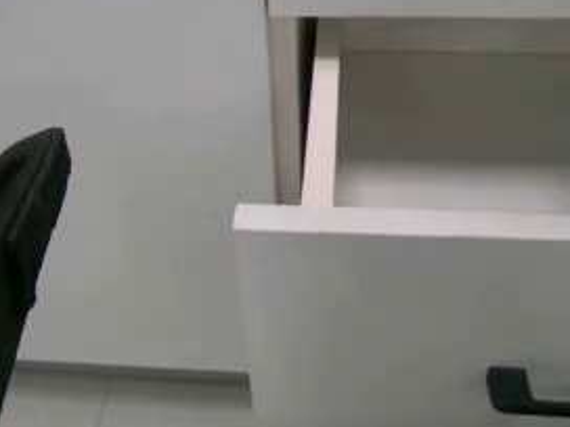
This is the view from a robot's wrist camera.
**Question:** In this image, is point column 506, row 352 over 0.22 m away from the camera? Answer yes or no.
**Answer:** yes

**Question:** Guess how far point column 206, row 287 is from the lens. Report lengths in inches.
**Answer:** 26.1 in

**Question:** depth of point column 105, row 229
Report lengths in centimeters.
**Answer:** 62.1 cm

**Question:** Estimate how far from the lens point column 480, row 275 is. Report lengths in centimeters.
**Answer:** 37.3 cm

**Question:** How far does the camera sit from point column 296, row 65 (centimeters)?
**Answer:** 49.9 cm

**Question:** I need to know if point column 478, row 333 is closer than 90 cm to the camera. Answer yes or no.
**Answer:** yes

